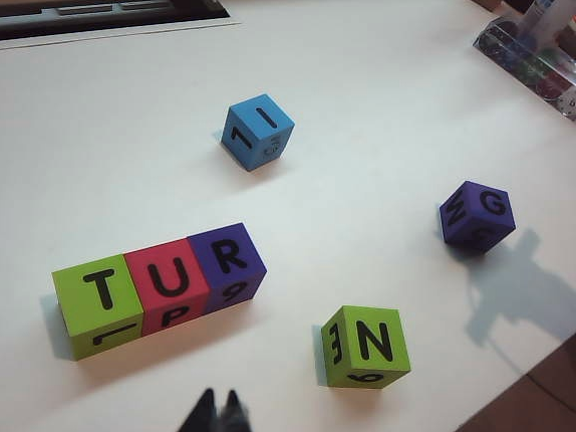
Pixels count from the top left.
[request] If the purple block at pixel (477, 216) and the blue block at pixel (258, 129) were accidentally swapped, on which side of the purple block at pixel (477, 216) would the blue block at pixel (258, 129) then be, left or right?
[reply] right
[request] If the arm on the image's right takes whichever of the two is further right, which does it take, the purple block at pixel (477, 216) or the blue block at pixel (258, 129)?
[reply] the purple block
